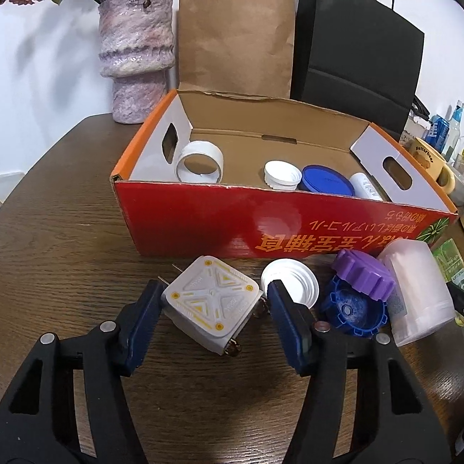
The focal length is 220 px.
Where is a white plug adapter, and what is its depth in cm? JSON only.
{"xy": [211, 309], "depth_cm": 10.2}
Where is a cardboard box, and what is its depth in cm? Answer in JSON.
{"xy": [216, 221], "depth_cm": 12.8}
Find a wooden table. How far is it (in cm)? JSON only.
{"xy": [48, 250], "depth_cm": 15.4}
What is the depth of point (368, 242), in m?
0.147
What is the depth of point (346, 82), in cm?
26.0
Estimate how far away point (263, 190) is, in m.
0.109
